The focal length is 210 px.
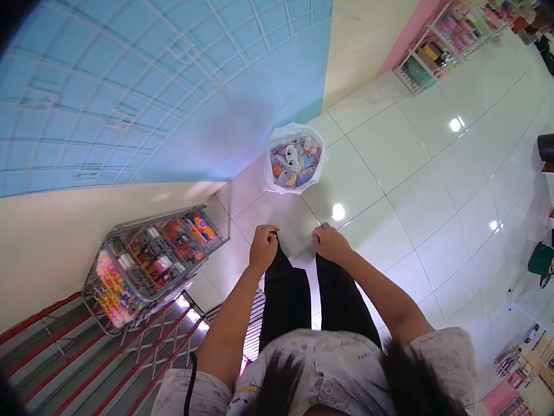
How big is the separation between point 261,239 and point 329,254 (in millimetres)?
179

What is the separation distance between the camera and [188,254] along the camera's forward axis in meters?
0.97

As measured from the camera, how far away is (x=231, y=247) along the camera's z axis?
125.1 cm

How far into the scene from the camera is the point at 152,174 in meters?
0.52

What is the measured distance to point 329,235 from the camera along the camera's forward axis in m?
0.54

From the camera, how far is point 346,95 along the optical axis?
1.02 m

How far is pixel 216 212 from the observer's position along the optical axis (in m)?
1.22

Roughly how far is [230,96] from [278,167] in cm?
55.2

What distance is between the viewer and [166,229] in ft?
3.11

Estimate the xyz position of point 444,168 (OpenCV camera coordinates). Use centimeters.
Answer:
(100.8, -25.1, 98.5)

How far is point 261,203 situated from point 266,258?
66.5 cm

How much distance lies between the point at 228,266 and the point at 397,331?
1118 mm

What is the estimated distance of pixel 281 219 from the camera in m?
1.17

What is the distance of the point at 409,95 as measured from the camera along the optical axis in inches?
37.25

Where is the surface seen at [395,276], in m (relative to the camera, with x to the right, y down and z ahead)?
(0.719, 0.417, 1.110)

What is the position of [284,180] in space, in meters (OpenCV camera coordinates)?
(0.035, -0.127, 0.980)
